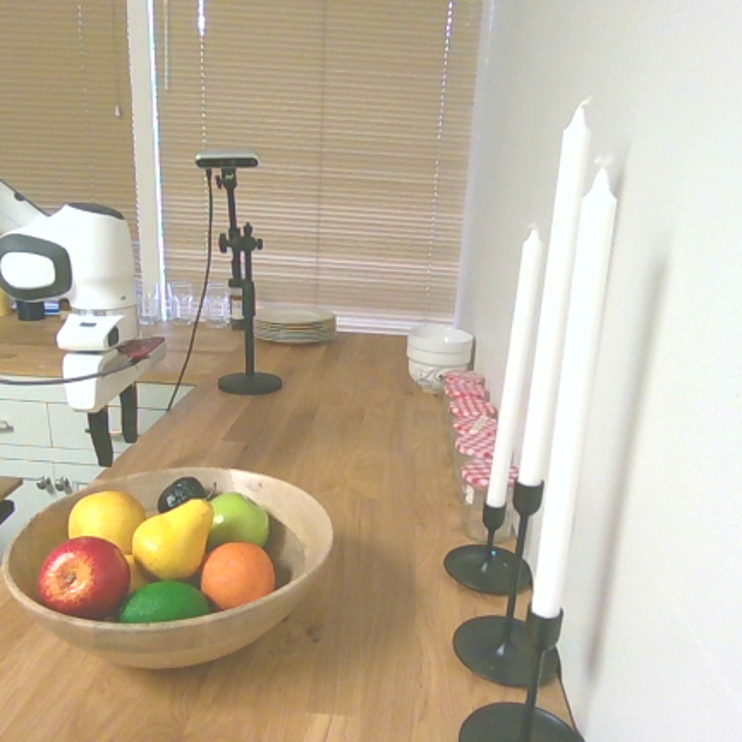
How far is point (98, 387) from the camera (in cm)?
87.4
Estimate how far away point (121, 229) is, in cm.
86.8
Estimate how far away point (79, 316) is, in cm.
88.3
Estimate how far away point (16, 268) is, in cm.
84.8
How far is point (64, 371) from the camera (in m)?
0.852
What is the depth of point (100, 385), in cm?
87.9
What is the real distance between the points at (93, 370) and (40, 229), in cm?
19.2
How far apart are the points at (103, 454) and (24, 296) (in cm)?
23.3
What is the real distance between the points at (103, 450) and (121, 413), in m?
0.094
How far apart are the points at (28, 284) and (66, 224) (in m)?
0.090
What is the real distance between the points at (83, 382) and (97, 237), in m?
0.183
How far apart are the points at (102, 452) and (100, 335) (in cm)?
17.8
